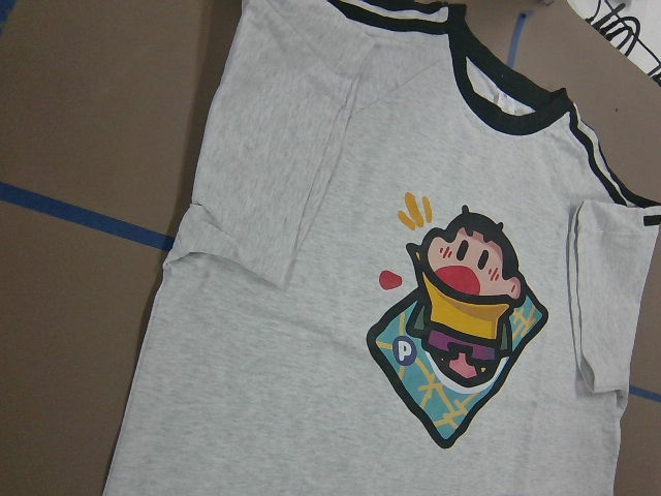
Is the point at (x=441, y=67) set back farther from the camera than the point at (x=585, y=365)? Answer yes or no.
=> No
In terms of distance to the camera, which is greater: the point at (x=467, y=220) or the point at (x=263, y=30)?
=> point at (x=467, y=220)
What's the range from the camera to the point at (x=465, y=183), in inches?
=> 17.7
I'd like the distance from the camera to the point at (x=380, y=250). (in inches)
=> 15.7
